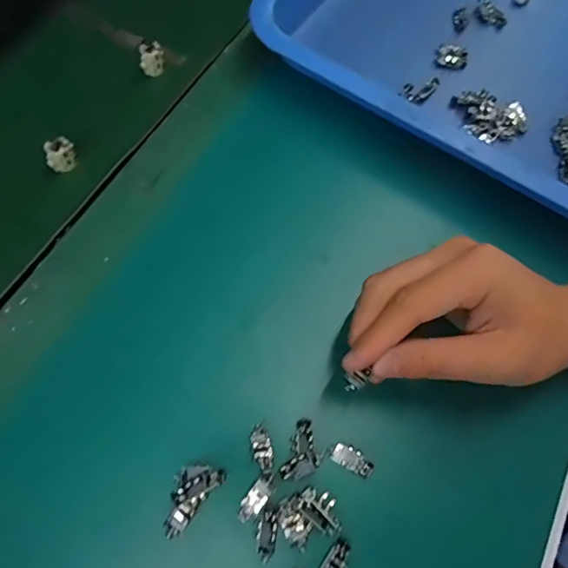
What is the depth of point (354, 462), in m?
0.272
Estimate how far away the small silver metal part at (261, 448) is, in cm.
27.3
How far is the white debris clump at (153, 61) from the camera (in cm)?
38.0
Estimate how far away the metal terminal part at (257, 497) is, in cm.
26.1
